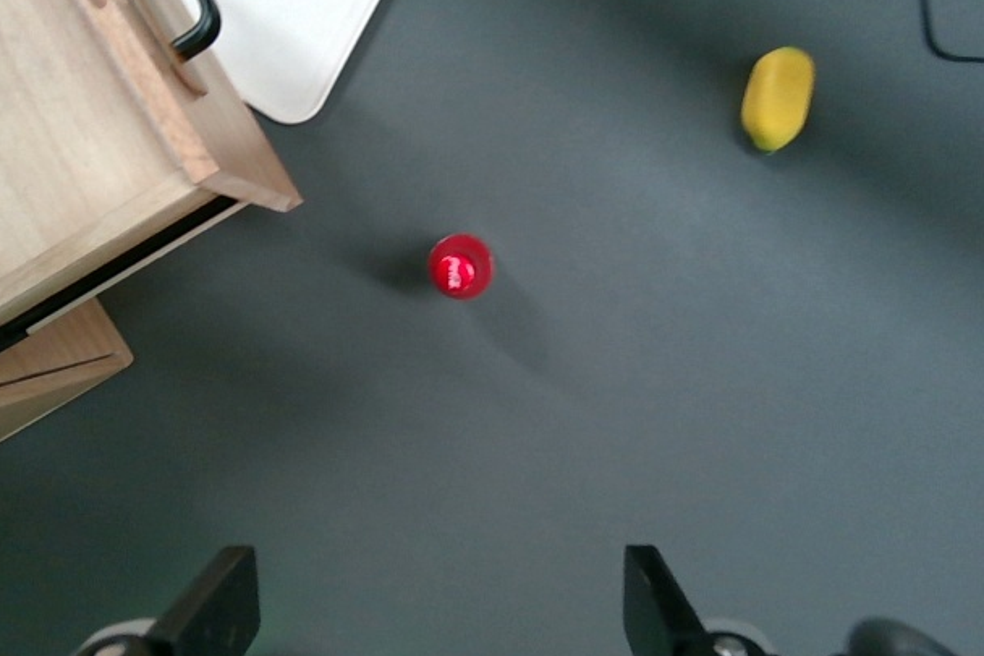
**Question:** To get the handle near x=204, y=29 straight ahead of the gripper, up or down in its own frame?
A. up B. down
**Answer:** A.

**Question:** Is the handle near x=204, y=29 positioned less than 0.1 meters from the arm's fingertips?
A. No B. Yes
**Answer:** A.

